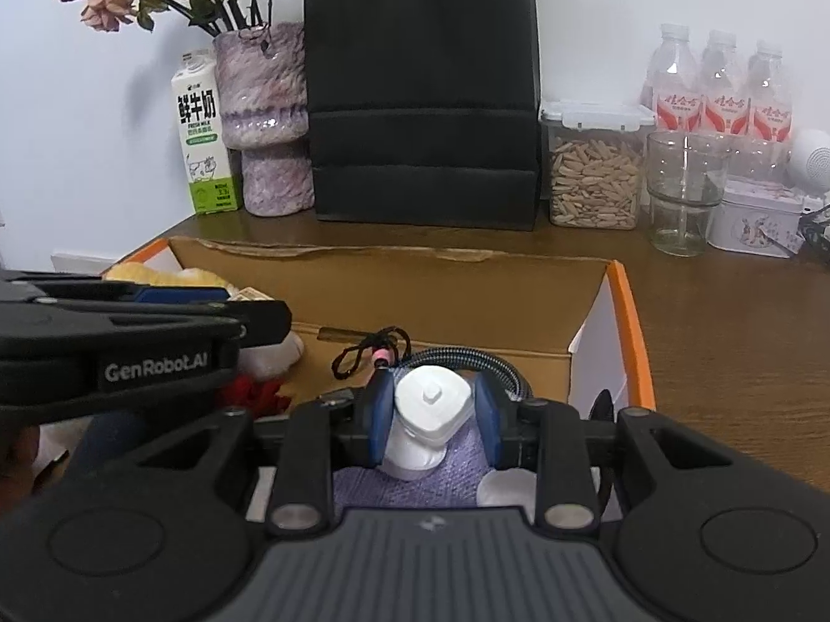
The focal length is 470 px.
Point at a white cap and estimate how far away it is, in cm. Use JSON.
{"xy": [435, 407], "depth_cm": 14.2}
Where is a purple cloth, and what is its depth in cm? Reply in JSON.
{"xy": [445, 486], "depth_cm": 14.1}
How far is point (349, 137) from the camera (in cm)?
49.8
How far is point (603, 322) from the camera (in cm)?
23.3
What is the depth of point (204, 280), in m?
0.287
